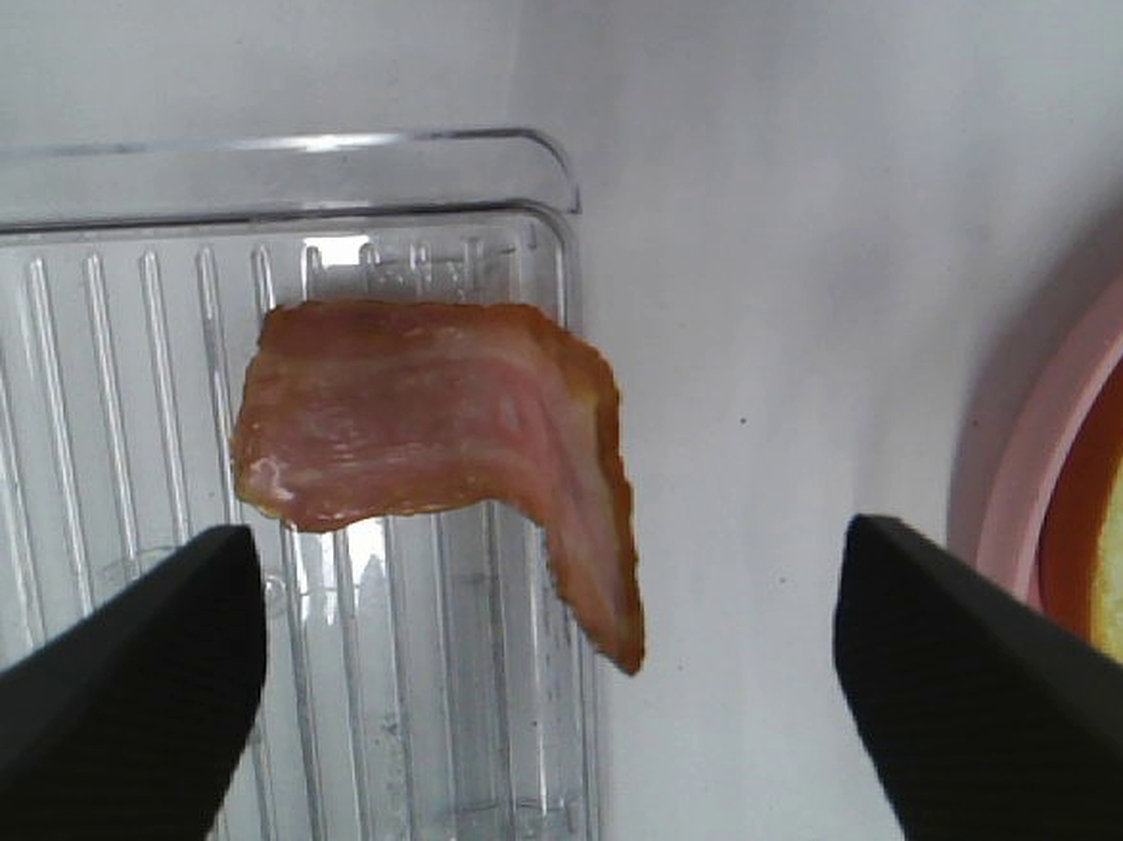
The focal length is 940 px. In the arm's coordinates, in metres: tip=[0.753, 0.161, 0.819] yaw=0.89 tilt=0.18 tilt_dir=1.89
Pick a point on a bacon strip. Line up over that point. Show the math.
Bacon strip: pixel (384, 409)
Where the gripper would land: (509, 428)
Offset right in the picture ≈ -0.025 m
Offset up in the picture ≈ 0.001 m
Picture right, in the arm's axes = (cos(yaw), sin(yaw)) = (cos(0.89), sin(0.89)) = (0.629, 0.777)
Picture up, in the arm's axes = (-sin(yaw), cos(yaw)) = (-0.777, 0.629)
Move = offset right × picture right + offset up × picture up = -0.025 × (0.629, 0.777) + 0.001 × (-0.777, 0.629) = (-0.017, -0.019) m
New position = tip + move = (0.753, 0.161) + (-0.017, -0.019) = (0.736, 0.142) m
Distance to move = √((-0.017)² + (-0.019)²) = 0.025 m
Lined up to begin with (within 0.02 m)? 0.025 ≥ 0.02, so no
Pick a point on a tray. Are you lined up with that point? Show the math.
Tray: pixel (112, 274)
Where the gripper would land: (509, 428)
Offset right in the picture ≈ -0.080 m
Offset up in the picture ≈ 0.026 m
Picture right, in the arm's axes = (cos(yaw), sin(yaw)) = (cos(0.89), sin(0.89)) = (0.629, 0.777)
Picture up, in the arm's axes = (-sin(yaw), cos(yaw)) = (-0.777, 0.629)
Move = offset right × picture right + offset up × picture up = -0.080 × (0.629, 0.777) + 0.026 × (-0.777, 0.629) = (-0.071, -0.046) m
New position = tip + move = (0.753, 0.161) + (-0.071, -0.046) = (0.682, 0.115) m
Distance to move = √((-0.071)² + (-0.046)²) = 0.085 m
Lined up (within 0.02 m)? 0.085 ≥ 0.02, so no
